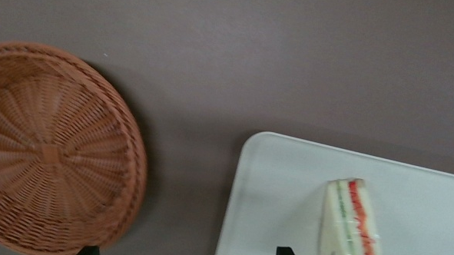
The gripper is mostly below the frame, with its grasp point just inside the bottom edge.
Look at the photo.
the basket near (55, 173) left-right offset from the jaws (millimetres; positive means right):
-214
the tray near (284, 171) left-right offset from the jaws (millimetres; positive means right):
+115
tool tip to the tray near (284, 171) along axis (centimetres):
25.6
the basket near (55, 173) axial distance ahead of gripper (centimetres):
26.9
